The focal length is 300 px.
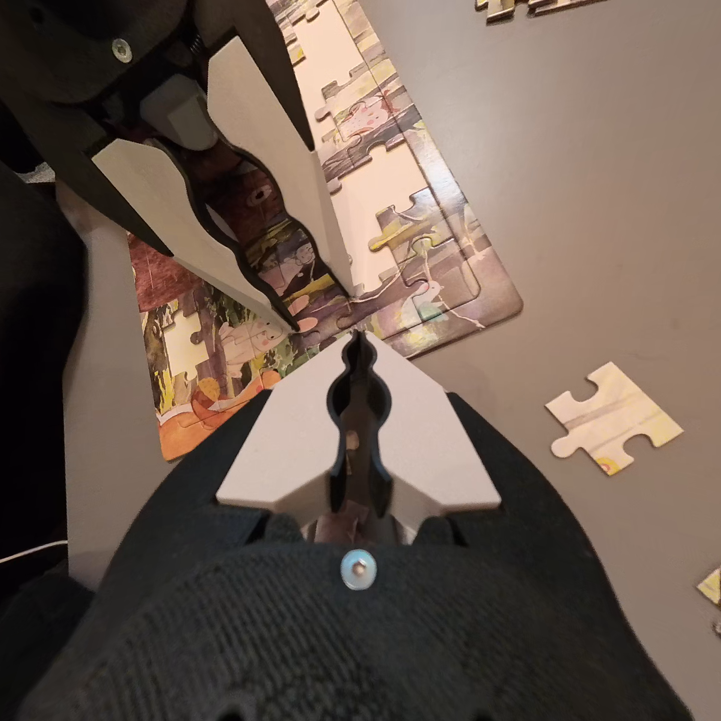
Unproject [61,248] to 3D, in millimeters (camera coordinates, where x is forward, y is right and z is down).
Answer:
(222, -219, -82)

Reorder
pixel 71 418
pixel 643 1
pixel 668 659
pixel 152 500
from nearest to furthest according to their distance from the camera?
pixel 152 500, pixel 668 659, pixel 643 1, pixel 71 418

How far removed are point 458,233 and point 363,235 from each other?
0.166 feet

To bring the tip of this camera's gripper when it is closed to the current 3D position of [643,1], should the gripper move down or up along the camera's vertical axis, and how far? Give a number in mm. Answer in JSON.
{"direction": "up", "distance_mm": 157}

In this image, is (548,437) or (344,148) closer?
(548,437)

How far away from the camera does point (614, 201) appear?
0.134 m

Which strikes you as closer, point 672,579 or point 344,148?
point 672,579

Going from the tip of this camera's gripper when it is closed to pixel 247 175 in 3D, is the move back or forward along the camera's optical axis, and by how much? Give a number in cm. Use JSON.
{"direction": "forward", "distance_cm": 4.8}

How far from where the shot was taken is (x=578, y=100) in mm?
146

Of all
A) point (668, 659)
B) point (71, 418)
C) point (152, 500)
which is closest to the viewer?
point (152, 500)

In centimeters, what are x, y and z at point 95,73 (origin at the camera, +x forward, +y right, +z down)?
(10.1, -8.8, -9.6)

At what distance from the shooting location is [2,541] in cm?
19.9

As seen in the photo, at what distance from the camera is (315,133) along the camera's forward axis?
0.191 metres

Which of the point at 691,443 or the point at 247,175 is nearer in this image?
the point at 691,443

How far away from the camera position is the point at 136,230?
0.124m

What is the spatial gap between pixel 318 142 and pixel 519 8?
0.417 feet

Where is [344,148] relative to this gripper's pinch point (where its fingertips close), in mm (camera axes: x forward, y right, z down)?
(29, -9, -113)

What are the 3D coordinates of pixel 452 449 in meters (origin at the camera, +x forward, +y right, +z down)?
(0.076, 0.023, 0.022)

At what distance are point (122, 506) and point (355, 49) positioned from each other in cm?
32.3

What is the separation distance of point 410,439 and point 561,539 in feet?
0.117

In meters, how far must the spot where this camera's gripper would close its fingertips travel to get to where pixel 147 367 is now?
0.150

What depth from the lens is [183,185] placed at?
12.0 centimetres

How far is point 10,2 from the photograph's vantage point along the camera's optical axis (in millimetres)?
91

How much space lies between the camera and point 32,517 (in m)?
0.212

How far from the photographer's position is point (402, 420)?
0.277 ft

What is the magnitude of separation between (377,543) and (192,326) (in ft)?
0.547

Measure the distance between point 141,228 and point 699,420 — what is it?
0.231 metres
